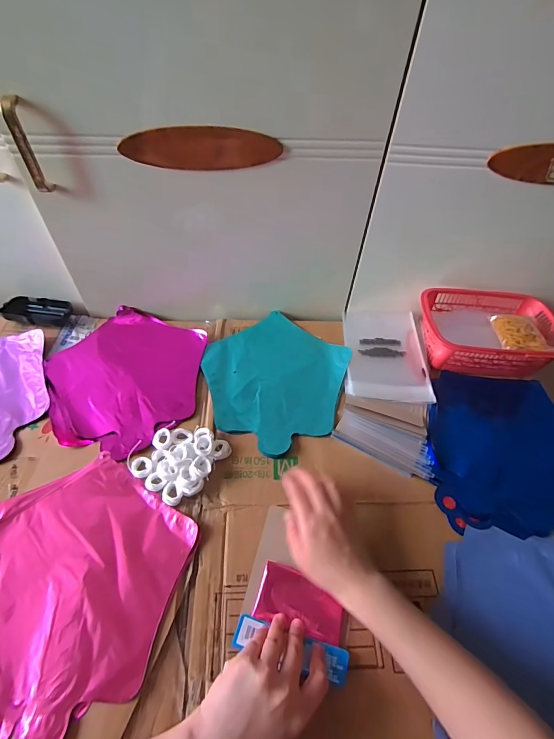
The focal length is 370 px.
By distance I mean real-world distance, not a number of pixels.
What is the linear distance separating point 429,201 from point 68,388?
2.081 ft

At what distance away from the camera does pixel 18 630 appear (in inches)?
14.86

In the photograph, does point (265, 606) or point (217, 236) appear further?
point (217, 236)

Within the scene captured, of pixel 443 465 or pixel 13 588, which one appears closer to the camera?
pixel 13 588

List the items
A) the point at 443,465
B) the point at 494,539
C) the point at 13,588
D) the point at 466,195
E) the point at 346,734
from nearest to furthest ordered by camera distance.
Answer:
the point at 346,734 → the point at 13,588 → the point at 494,539 → the point at 443,465 → the point at 466,195

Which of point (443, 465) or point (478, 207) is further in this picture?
point (478, 207)

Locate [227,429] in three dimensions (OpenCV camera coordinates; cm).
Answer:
(-7.0, 8.4, 52.6)

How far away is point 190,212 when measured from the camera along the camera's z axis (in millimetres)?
602

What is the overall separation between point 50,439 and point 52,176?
34.0 cm

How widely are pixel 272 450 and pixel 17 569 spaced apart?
0.31m

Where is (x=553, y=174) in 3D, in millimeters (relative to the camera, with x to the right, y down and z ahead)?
(359, -253, 486)

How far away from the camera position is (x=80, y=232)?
0.55m

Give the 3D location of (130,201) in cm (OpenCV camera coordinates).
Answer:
(-21.7, -24.9, 55.4)

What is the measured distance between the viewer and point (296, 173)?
1.979ft

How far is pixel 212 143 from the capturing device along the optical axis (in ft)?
1.48

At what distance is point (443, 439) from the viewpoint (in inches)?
20.83

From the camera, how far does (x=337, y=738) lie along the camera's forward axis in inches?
13.81

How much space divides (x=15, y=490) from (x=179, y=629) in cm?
26.2

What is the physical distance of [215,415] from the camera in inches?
21.25

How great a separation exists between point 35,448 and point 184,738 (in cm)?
37.1

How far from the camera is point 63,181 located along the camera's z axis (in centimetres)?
48.7

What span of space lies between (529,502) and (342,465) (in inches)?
9.52

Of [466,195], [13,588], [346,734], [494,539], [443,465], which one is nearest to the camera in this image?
[346,734]
